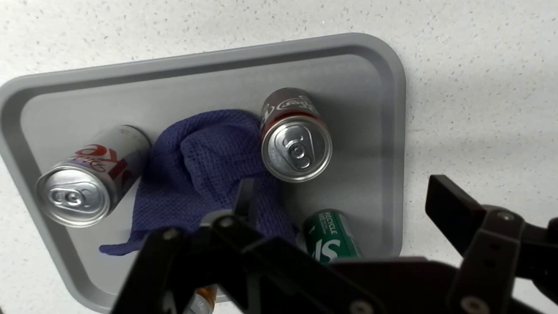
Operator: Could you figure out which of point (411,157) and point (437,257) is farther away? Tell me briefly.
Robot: Ranking point (411,157) and point (437,257) by depth, the farther comes out as point (437,257).
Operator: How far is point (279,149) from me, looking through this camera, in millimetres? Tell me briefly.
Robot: In this image, the depth of point (279,149) is roughly 238 millimeters.
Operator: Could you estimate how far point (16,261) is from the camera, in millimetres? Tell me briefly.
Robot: Point (16,261) has a depth from the camera of 392 millimeters.
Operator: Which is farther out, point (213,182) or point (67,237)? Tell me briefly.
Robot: From the camera's viewpoint, the farther of point (213,182) and point (67,237) is point (67,237).
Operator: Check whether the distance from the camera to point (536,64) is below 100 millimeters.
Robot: No.
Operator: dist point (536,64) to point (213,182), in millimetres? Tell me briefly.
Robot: distance from point (536,64) to point (213,182) is roughly 352 millimeters
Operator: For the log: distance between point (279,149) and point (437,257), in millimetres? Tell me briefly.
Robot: The estimated distance from point (437,257) to point (279,149) is 312 millimeters.
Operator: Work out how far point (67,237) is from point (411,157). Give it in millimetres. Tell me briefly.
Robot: The distance from point (67,237) to point (411,157) is 414 millimeters.
